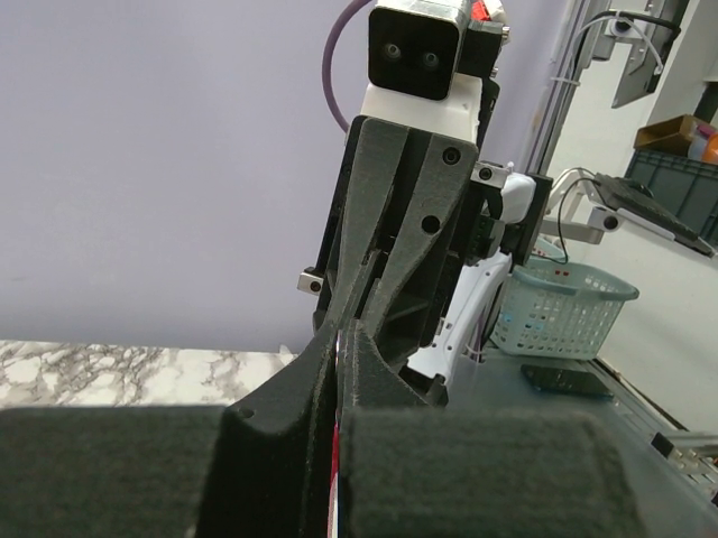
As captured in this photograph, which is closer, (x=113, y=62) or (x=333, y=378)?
(x=333, y=378)

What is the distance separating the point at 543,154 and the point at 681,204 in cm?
205.6

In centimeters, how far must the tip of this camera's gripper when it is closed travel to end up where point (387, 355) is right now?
4.7

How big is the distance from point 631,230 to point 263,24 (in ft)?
8.677

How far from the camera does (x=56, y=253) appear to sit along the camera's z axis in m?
0.650

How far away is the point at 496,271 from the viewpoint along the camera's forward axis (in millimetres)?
539

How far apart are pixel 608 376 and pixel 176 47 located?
0.971 metres

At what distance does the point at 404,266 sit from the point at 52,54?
62.3 centimetres

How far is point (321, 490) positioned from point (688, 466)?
84.3 centimetres

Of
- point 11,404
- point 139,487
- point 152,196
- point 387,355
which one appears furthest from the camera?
point 152,196

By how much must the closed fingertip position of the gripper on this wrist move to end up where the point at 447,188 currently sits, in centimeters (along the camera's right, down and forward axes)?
(4.4, -5.6, 4.1)

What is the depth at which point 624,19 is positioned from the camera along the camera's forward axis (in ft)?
1.982

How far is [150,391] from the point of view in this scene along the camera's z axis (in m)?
0.604

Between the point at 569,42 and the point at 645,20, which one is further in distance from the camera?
the point at 569,42

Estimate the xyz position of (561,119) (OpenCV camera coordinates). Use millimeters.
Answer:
(316, -248, 696)

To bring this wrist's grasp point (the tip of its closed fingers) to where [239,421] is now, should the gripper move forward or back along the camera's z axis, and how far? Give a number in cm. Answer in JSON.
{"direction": "back", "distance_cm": 11.1}

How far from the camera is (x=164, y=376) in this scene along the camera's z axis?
0.639 metres

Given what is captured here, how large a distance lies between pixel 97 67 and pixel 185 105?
0.373 ft

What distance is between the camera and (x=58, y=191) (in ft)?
2.028

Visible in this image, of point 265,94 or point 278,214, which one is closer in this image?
point 265,94

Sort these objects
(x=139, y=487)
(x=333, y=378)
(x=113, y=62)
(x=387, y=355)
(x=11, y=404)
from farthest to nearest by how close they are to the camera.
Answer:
(x=113, y=62) > (x=11, y=404) > (x=387, y=355) > (x=333, y=378) > (x=139, y=487)

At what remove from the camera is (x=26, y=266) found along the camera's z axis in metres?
0.648

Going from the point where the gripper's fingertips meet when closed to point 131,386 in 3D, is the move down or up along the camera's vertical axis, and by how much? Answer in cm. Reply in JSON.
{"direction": "down", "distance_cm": 13.6}

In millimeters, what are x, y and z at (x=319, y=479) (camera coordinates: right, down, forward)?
(-7, 31, 67)

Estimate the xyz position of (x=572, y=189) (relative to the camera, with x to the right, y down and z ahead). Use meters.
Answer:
(0.369, -0.150, 0.769)

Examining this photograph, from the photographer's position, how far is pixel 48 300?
67.4cm

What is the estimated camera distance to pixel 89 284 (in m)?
0.679
